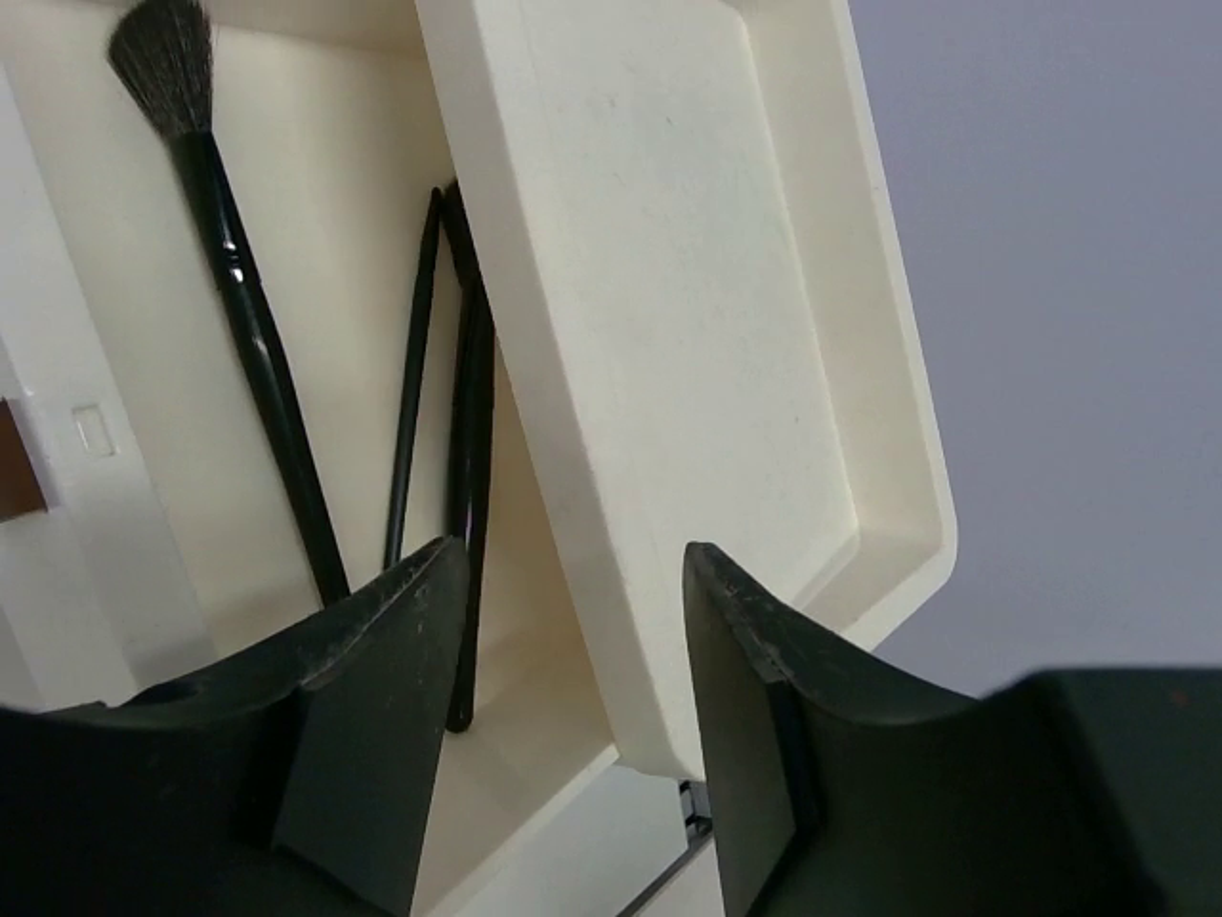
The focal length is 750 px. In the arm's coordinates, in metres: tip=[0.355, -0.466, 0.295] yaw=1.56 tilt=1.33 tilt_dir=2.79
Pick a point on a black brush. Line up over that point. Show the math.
Black brush: pixel (249, 325)
Spot straight below the gripper: (298, 588)
Offset right in the picture ≈ -0.028 m
Offset up in the picture ≈ 0.068 m
Picture right, in the arm's axes = (cos(yaw), sin(yaw)) = (cos(1.56), sin(1.56)) = (0.011, 1.000)
Picture up, in the arm's axes = (-sin(yaw), cos(yaw)) = (-1.000, 0.011)
Move = offset right · picture right + offset up · picture up = -0.028 · (0.011, 1.000) + 0.068 · (-1.000, 0.011) = (-0.068, -0.027) m
Goal = tip + move = (0.355, -0.466) + (-0.068, -0.027) = (0.287, -0.493) m
Length of the move = √((-0.068)² + (-0.027)²) = 0.073 m
Lined up before the move (within 0.02 m)? 0.073 ≥ 0.02, so no
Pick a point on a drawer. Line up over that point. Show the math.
Drawer: pixel (352, 172)
Spot straight below the gripper: (298, 588)
Offset right in the picture ≈ 0.003 m
Offset up in the picture ≈ 0.138 m
Picture right, in the arm's axes = (cos(yaw), sin(yaw)) = (cos(1.56), sin(1.56)) = (0.011, 1.000)
Picture up, in the arm's axes = (-sin(yaw), cos(yaw)) = (-1.000, 0.011)
Move = offset right · picture right + offset up · picture up = 0.003 · (0.011, 1.000) + 0.138 · (-1.000, 0.011) = (-0.138, 0.005) m
Goal = tip + move = (0.355, -0.466) + (-0.138, 0.005) = (0.217, -0.461) m
Length of the move = √((-0.138)² + 0.005²) = 0.138 m
Lined up before the move (within 0.02 m)? 0.138 ≥ 0.02, so no
